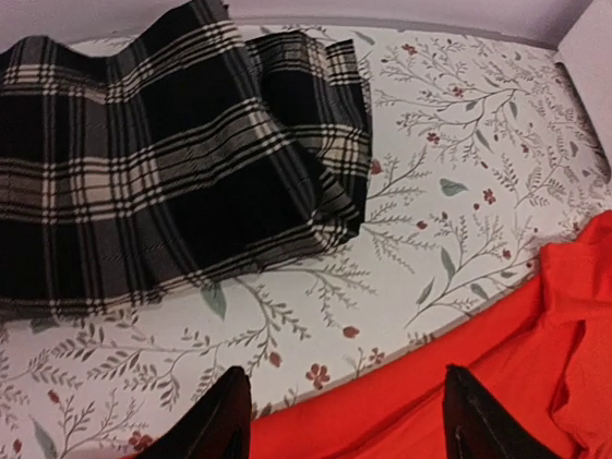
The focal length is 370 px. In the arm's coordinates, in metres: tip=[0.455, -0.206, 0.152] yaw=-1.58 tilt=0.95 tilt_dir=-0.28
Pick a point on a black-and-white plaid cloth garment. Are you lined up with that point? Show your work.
Black-and-white plaid cloth garment: at (198, 157)
Where the gripper would land if lowered straight down: (265, 370)
Offset right in the picture ≈ -0.057 m
Offset up in the picture ≈ 0.113 m
Picture right, in the arm's axes = (cos(yaw), sin(yaw)) = (cos(-1.58), sin(-1.58)) = (-0.009, -1.000)
Picture up, in the arm's axes = (-sin(yaw), cos(yaw)) = (1.000, -0.009)
Move = offset right × picture right + offset up × picture up = -0.057 × (-0.009, -1.000) + 0.113 × (1.000, -0.009) = (0.114, 0.056) m
Goal = tip + move = (0.455, -0.206) + (0.114, 0.056) = (0.569, -0.150) m
Length of the move = √(0.114² + 0.056²) = 0.127 m
Lined up (within 0.02 m)? 0.127 ≥ 0.02, so no
